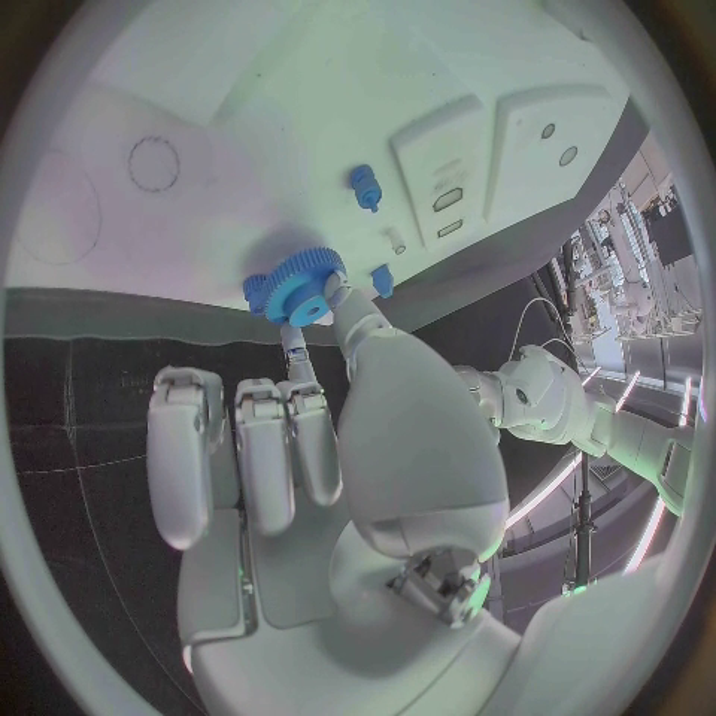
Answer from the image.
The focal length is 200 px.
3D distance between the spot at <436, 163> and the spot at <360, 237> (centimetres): 7.2
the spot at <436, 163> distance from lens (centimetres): 8.9
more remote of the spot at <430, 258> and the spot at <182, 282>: spot at <430, 258>
